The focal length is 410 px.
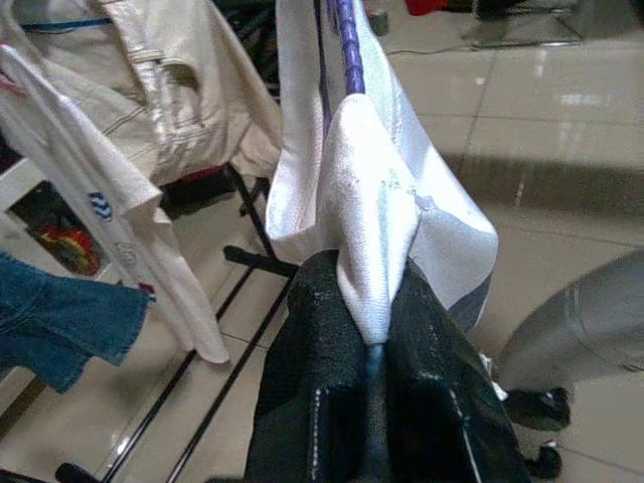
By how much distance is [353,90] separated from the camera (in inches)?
4.15

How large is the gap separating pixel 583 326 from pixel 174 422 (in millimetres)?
868

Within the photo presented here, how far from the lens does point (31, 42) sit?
59.6 centimetres

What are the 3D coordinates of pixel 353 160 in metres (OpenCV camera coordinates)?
(0.005, -0.016, 0.075)

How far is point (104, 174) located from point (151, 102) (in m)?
0.180

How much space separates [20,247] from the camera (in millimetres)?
905

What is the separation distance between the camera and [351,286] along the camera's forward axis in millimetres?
65

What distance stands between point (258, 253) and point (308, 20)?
3.592 ft

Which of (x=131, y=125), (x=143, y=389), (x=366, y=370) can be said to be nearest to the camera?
(x=366, y=370)

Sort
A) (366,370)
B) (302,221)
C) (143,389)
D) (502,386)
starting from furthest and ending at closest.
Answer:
(143,389)
(502,386)
(302,221)
(366,370)

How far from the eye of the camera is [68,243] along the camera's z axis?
111.8cm

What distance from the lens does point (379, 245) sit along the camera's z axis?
0.066 metres

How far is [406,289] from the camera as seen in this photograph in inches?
2.66

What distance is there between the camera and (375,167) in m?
0.073

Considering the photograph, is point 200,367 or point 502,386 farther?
point 200,367

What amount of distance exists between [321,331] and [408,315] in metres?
0.014

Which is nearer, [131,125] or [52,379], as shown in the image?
[52,379]

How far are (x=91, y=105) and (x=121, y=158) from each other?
258 millimetres

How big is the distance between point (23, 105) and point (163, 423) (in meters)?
0.731

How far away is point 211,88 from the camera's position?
714mm

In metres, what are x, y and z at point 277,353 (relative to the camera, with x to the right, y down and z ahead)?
(-0.008, 0.017, 0.066)

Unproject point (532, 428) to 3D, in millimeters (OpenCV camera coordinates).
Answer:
(286, 250, 559)

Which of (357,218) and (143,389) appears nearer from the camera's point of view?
(357,218)
